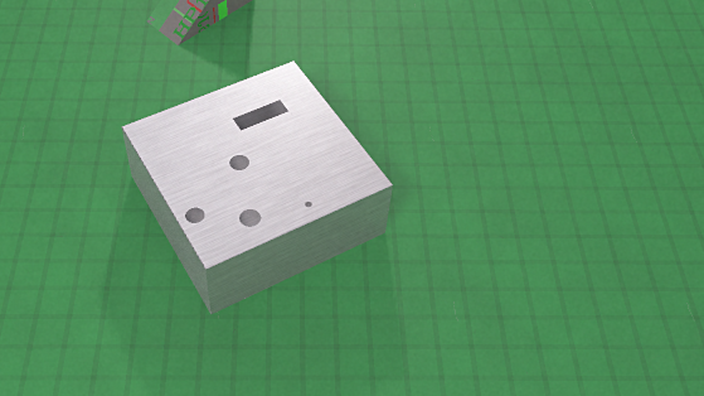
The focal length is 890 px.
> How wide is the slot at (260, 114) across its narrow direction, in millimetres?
Approx. 13 millimetres
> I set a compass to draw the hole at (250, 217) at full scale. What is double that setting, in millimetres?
Approx. 14 millimetres
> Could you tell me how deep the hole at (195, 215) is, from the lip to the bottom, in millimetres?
Approx. 10 millimetres
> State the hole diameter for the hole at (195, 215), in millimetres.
Approx. 13 millimetres
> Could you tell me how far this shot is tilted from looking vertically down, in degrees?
Approx. 38 degrees
